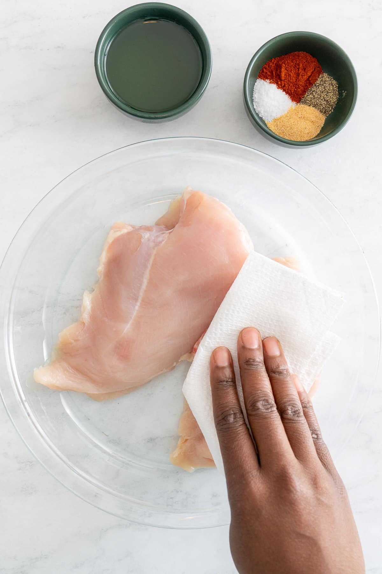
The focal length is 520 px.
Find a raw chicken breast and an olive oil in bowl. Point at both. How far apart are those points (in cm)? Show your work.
Raw chicken breast: at (149, 298), depth ≈ 33.1 cm
Olive oil in bowl: at (153, 61), depth ≈ 34.1 cm
Difference across the image ≈ 15.4 cm
Depth difference = 34.1 − 33.1 = 1.0 cm
Total distance = √(difference across the image² + depth difference²) = √(15.4² + 1.0²) = 15.4 cm
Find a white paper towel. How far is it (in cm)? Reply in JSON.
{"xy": [270, 315], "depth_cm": 30.4}
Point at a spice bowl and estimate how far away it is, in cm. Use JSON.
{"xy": [328, 67], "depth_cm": 34.8}
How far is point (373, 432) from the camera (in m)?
0.364
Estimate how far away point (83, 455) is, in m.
0.348
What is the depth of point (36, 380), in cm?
33.3
